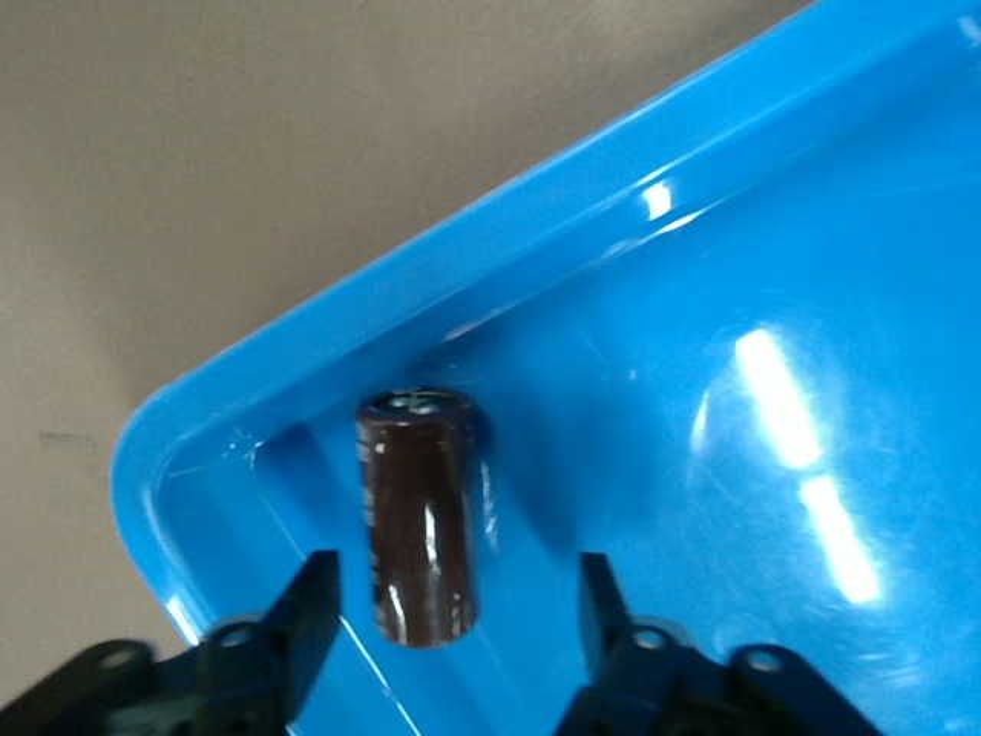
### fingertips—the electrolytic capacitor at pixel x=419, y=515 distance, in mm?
approximately 40 mm

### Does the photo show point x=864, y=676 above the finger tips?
no

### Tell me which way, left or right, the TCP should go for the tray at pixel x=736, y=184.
right

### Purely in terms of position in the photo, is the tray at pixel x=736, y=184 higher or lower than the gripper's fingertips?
higher

